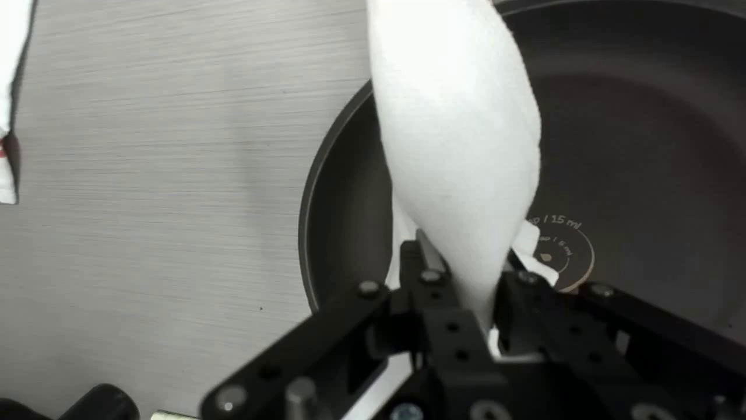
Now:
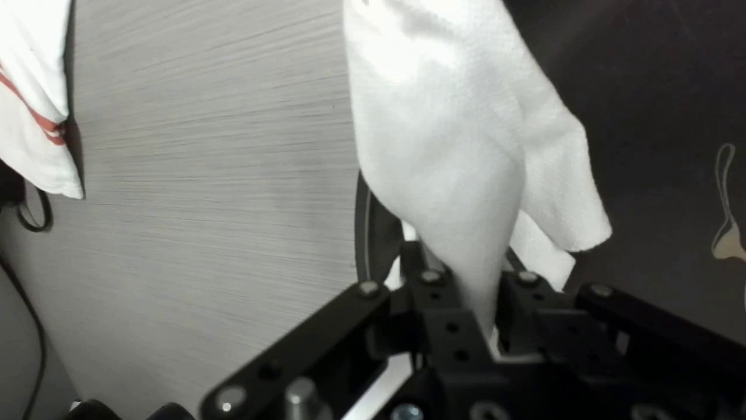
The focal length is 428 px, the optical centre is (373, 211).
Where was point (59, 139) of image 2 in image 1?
[2, 152]
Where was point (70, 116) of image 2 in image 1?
[11, 132]
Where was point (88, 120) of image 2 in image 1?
[30, 134]
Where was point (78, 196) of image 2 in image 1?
[11, 201]
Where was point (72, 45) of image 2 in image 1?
[23, 73]
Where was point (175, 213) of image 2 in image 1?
[121, 216]
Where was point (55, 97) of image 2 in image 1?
[0, 116]
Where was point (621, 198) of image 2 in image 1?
hidden
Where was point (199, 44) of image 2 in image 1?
[158, 89]
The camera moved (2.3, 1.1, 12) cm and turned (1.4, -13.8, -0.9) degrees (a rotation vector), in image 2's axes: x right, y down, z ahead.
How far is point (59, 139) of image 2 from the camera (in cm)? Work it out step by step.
In image 1: (2, 152)
Lens distortion: small
With the camera's turn undone = (2, 152) rotated by (-1.4, 13.8, 0.9) degrees = (155, 167)
Parallax in x = 155 − 59 = 96 px
Pixels from centre = 155 − 373 = -218 px
Depth = (focal length × move right − pixels from centre × move ahead) ÷ parallax = (428 × 2.3 − (-218) × 12) ÷ 96 = (984.4 − (-2616)) ÷ 96 = 3600.4 ÷ 96 = 37.5 cm
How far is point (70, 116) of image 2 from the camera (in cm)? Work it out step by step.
In image 1: (11, 132)
Lens distortion: small
With the camera's turn undone = (11, 132) rotated by (-1.4, 13.8, 0.9) degrees = (162, 149)
Parallax in x = 162 − 70 = 92 px
Pixels from centre = 162 − 373 = -211 px
Depth = (focal length × move right − pixels from centre × move ahead) ÷ parallax = (428 × 2.3 − (-211) × 12) ÷ 92 = (984.4 − (-2532)) ÷ 92 = 3516.4 ÷ 92 = 38.2 cm
